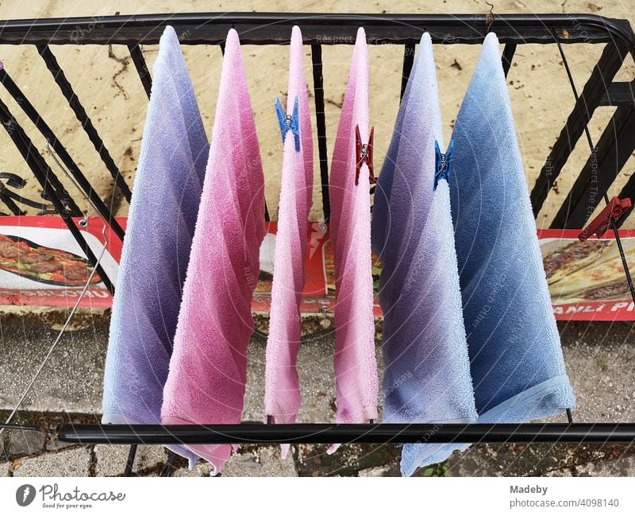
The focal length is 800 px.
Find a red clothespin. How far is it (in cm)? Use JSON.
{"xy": [363, 155], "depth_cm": 93.1}
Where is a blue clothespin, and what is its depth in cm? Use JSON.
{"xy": [289, 122], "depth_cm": 95.0}
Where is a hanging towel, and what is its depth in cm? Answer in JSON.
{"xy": [221, 271], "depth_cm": 101.3}
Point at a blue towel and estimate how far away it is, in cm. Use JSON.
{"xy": [156, 243], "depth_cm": 101.5}
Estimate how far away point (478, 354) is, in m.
1.07
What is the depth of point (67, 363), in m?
1.86
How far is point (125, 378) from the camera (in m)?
0.93
